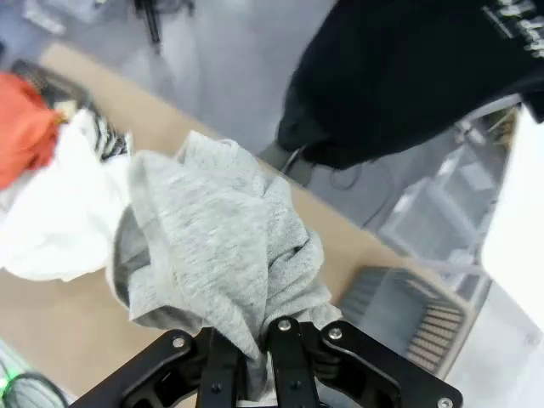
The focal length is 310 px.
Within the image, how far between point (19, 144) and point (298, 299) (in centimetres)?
41.2

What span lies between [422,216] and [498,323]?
840 millimetres

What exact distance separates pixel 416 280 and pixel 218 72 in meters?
1.356

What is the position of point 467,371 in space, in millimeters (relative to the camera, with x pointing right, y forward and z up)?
(1160, 1399, -945)

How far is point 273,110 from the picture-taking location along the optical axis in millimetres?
1467

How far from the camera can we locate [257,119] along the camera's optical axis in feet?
4.760

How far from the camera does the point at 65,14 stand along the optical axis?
1291mm

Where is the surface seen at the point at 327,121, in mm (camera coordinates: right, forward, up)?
(127, 683, 208)

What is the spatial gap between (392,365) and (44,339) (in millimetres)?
652

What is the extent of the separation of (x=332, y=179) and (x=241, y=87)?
0.648m

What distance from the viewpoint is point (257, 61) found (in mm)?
1469

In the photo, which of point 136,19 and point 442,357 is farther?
point 136,19

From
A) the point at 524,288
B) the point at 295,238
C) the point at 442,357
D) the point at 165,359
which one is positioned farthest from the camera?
the point at 524,288

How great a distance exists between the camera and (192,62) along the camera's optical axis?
4.631ft

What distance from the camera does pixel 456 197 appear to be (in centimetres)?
166.0

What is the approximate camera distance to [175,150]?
53.0 centimetres

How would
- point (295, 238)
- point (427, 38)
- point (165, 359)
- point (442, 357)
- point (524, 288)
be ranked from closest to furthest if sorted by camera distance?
point (165, 359) < point (295, 238) < point (427, 38) < point (442, 357) < point (524, 288)

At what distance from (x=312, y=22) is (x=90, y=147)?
159.9 centimetres

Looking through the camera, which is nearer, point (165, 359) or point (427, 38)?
point (165, 359)

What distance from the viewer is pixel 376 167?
1568 millimetres

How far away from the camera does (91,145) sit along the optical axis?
40.6cm

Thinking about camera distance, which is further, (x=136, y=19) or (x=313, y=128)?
(x=136, y=19)

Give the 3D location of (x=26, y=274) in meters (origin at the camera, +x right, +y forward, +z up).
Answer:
(-0.374, 0.358, -0.095)
